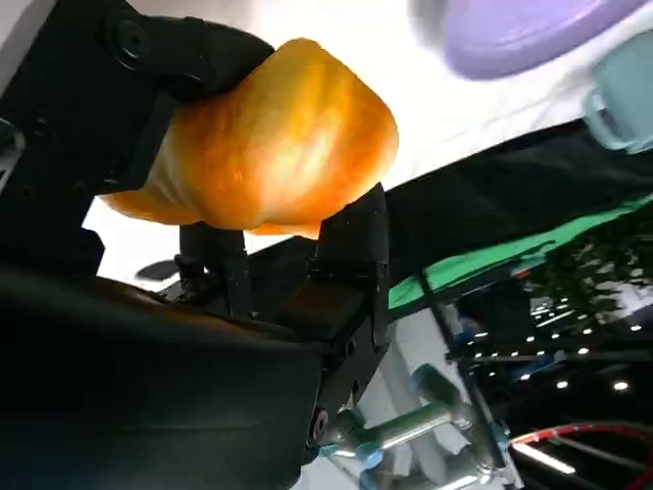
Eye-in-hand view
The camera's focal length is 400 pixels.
What's the distance from my viewpoint to point (635, 346)? A rough figure will do. Spell it out.

four hundred twenty-one centimetres

distance from camera to point (535, 188)? A rough figure will do. Spell it out.

eighty-eight centimetres

Are the camera and point (411, 61) separated by more than 11 centimetres? (Y/N)

Y

How far is point (408, 255) from me, looking through this camera? A rough figure will do. Spell it out.

eighty-five centimetres

What's the camera's distance to point (419, 338)? A rough figure will do. Spell it out.

one hundred seventy-one centimetres

How far off is point (500, 211) from whoever took this picture? A rough figure will do. Spell it out.

eighty-seven centimetres

What's the depth to point (621, 348)? A rough figure will do. Spell it out.

four hundred thirty-three centimetres

